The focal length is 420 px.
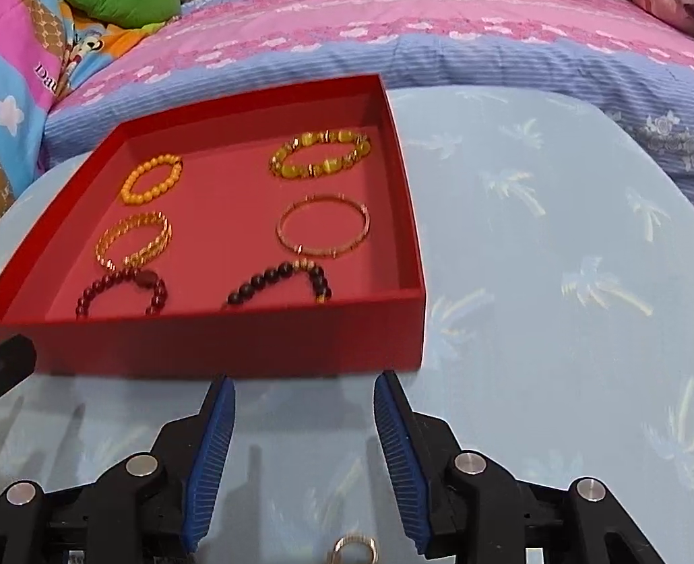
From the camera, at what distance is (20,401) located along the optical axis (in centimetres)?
18.4

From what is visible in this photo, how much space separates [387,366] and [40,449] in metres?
0.18

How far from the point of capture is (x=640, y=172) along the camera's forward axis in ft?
0.86

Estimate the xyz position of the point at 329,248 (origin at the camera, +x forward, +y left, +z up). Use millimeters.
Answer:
(239, 10, 19)

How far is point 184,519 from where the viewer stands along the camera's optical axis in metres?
0.06

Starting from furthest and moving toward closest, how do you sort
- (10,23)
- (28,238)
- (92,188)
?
(10,23)
(92,188)
(28,238)

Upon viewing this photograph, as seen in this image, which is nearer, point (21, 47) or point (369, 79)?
point (369, 79)

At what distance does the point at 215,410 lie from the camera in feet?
0.32

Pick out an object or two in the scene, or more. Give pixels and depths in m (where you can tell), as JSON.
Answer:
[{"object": "shallow red cardboard tray", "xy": [228, 348], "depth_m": 0.164}, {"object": "gold ring", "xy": [354, 556]}]

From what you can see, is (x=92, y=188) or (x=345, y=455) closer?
(x=345, y=455)

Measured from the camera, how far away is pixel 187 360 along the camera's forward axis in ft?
0.57

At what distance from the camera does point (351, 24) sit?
506 mm

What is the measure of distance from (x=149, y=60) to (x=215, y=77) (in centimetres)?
23.0

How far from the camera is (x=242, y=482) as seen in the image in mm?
152

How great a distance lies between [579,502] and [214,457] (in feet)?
0.27

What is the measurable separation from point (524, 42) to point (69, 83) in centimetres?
67.7

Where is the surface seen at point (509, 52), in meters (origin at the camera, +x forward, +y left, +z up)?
(0.391, -0.187, 0.252)

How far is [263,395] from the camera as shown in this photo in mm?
178
